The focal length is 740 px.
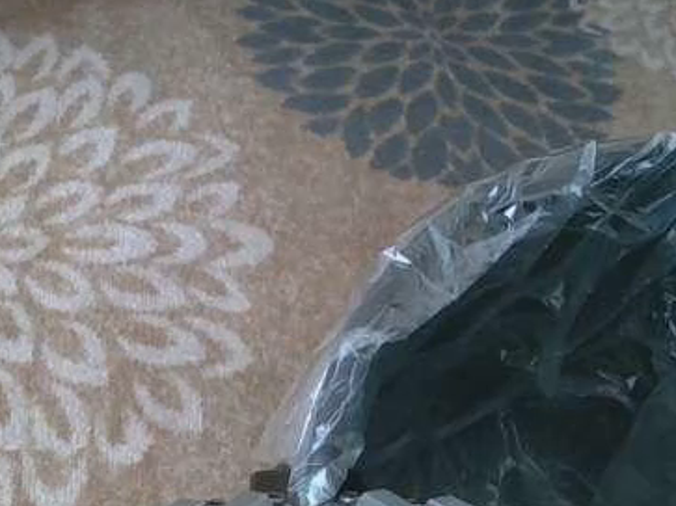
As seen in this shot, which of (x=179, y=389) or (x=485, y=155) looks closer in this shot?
(x=179, y=389)

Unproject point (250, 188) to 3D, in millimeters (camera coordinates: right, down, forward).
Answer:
(-71, -51, 591)

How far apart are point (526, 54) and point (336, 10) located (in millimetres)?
190

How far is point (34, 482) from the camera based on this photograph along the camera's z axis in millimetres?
427

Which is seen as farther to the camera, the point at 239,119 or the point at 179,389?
the point at 239,119

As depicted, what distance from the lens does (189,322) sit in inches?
20.15

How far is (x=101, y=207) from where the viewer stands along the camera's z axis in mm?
551

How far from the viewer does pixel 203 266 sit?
1.774 feet

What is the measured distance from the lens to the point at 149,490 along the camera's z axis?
44.0 cm

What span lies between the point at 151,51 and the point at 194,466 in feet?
1.252

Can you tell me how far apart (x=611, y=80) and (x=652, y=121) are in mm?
57

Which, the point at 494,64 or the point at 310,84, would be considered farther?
the point at 494,64

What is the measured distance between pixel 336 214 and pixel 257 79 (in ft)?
0.516

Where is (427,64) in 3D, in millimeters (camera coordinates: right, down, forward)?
(82, -177, 718)

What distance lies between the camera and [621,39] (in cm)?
79.8

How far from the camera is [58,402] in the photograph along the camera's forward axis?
45.8 cm

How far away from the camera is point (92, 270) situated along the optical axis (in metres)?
0.518

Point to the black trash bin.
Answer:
[598,397]
